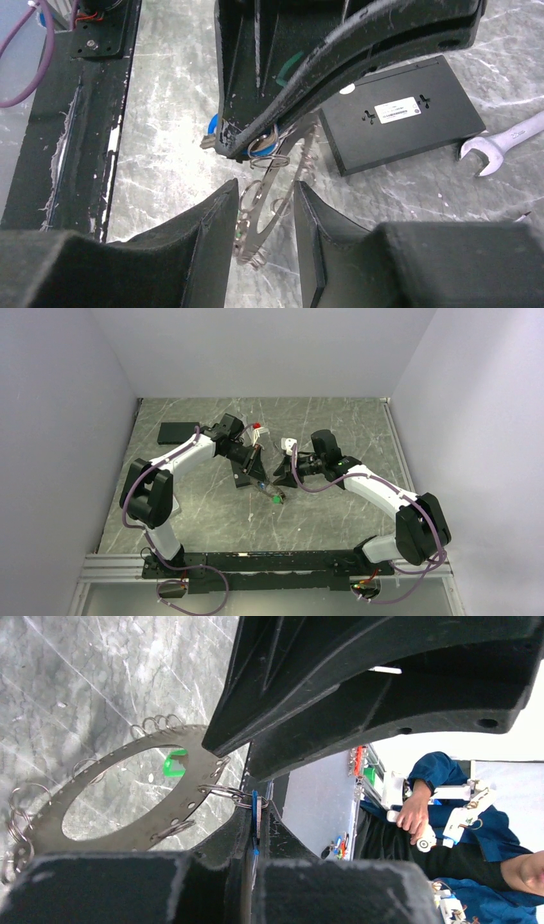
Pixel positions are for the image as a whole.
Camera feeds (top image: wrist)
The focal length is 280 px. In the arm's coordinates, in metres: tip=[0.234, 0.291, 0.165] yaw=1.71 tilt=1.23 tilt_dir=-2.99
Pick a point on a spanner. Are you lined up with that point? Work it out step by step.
Spanner: pixel (507, 138)
Going straight down, the gripper lands at: (278, 221)
Offset right in the image ≈ 0.253 m
Offset up in the image ≈ 0.087 m
Image right, in the arm's axes = (cos(yaw), sin(yaw)) = (cos(1.71), sin(1.71)) = (-0.139, 0.990)
Image up, in the arm's axes = (-sin(yaw), cos(yaw)) = (-0.990, -0.139)
Move = offset right · image right + offset up · image up = 0.253 · (-0.139, 0.990) + 0.087 · (-0.990, -0.139) = (-0.121, 0.238) m
Target = tip + move = (0.234, 0.291) + (-0.121, 0.238) = (0.113, 0.529) m
Length of the move = √((-0.121)² + 0.238²) = 0.267 m
Lined up (within 0.02 m)? 0.267 ≥ 0.02, so no
